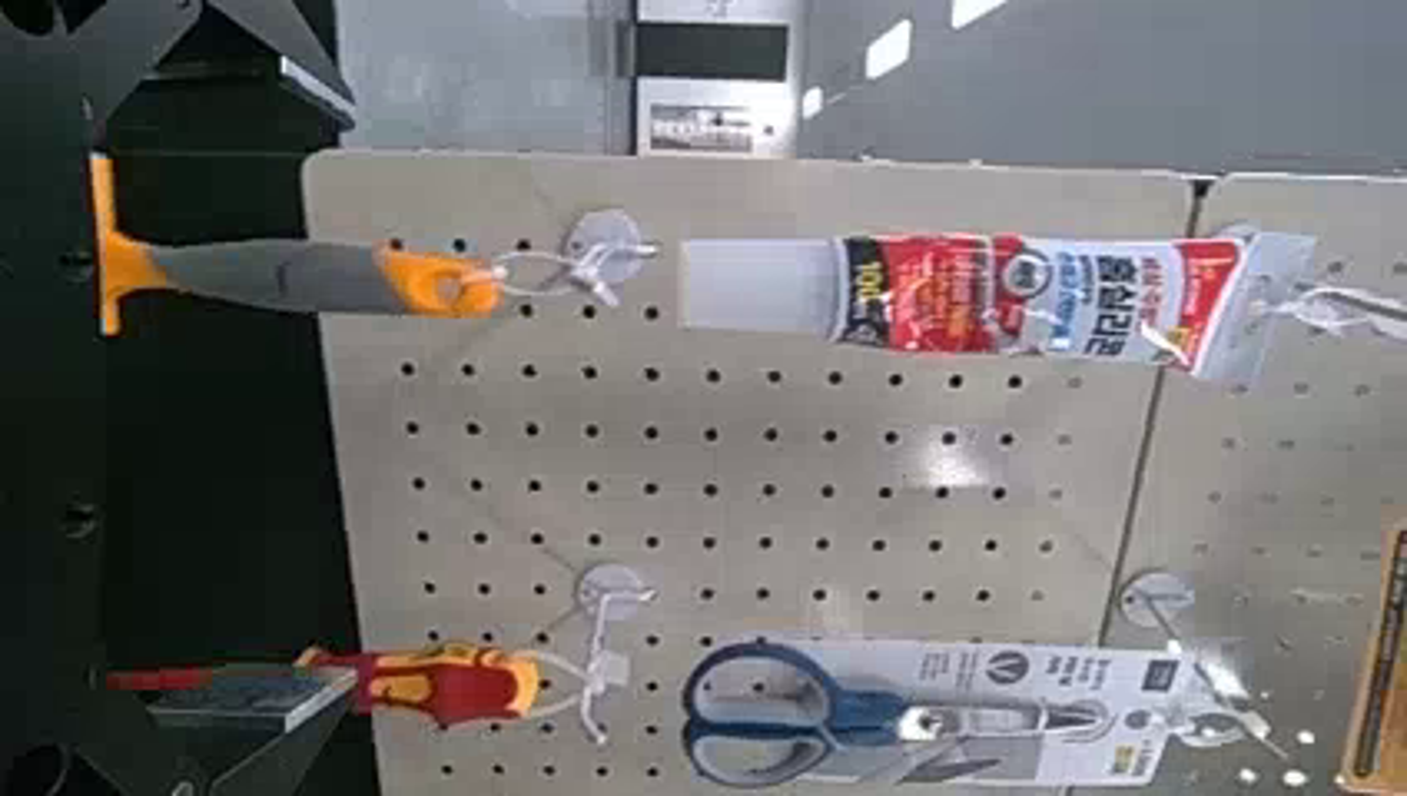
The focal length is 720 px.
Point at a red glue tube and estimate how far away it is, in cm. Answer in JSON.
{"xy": [1156, 303], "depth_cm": 23.2}
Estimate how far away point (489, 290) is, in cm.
24.8
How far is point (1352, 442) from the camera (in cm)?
35.3
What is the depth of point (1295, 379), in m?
0.34
